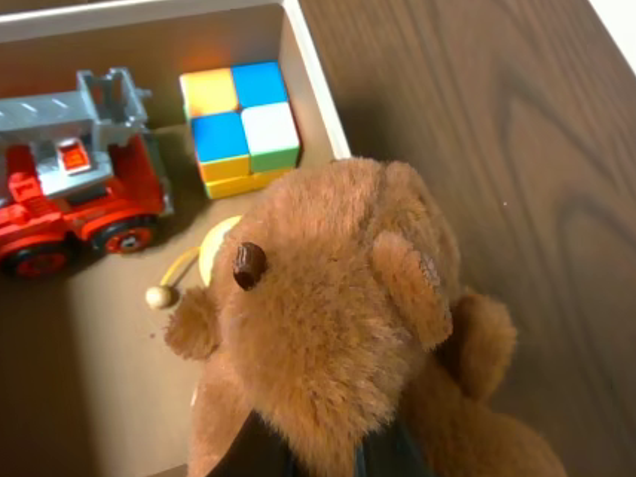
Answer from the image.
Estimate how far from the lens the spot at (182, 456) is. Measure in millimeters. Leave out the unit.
230
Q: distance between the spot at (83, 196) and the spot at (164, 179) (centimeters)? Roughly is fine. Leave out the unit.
4
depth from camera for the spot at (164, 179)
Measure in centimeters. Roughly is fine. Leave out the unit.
23
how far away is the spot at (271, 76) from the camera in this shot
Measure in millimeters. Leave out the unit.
237
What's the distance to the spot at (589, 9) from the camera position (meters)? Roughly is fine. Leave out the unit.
0.36
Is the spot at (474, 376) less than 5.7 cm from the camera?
No.
